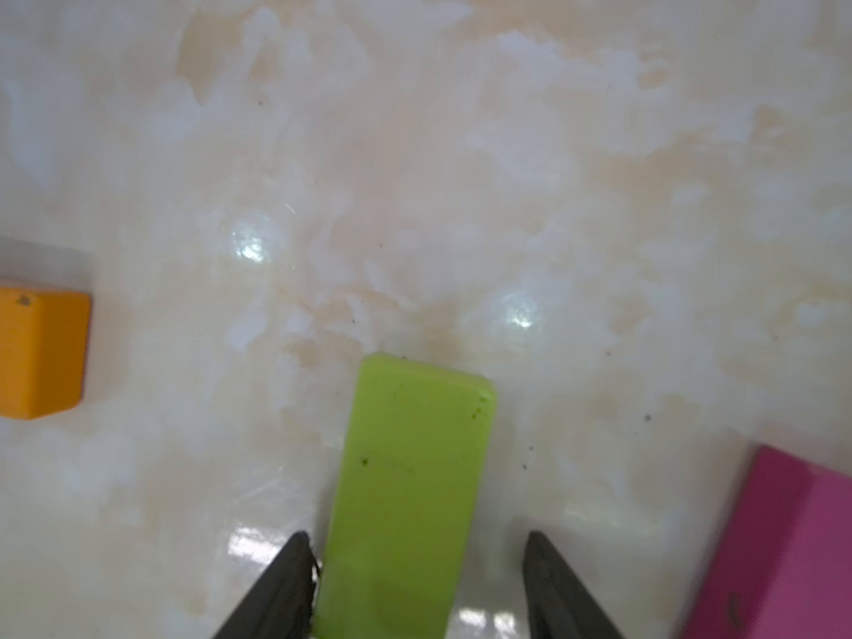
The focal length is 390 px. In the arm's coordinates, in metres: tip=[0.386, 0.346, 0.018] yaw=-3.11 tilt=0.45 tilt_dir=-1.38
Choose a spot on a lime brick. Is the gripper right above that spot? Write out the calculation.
Lime brick: at (410, 487)
Where the gripper would land: (428, 565)
Offset right in the image: about -0.002 m
Offset up in the image: about 0.024 m
Image right, in the arm's axes = (cos(yaw), sin(yaw)) = (cos(-3.11), sin(-3.11)) = (-1.000, -0.032)
Image up, in the arm's axes = (-sin(yaw), cos(yaw)) = (0.032, -1.000)
Move = offset right * image right + offset up * image up = -0.002 * (-1.000, -0.032) + 0.024 * (0.032, -1.000) = (0.003, -0.024) m
Goal = tip + move = (0.386, 0.346) + (0.003, -0.024) = (0.389, 0.322) m
Length of the move = sqrt(0.003^2 + (-0.024)^2) = 0.024 m
Lined up (within 0.02 m)? 0.024 >= 0.02, so no
